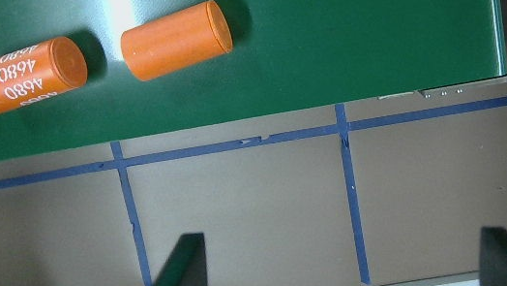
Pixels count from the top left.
**Question:** Without touching the camera, which way should the orange cylinder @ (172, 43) be moved sideways so that it's centred horizontally in the frame?
**Answer:** Right.

**Question:** fingertips past the orange cylinder after moving the gripper 27 centimeters forward?
**Answer:** Yes.

